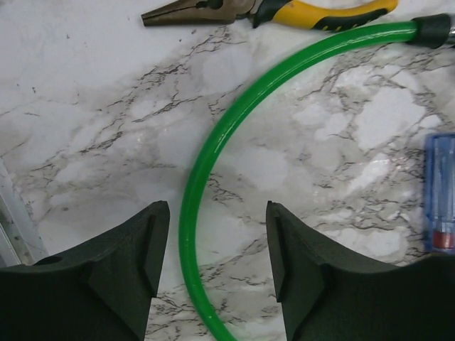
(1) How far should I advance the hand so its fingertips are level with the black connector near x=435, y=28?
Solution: about 10.9 cm
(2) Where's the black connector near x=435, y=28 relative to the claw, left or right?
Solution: right
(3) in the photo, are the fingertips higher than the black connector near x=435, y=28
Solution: no
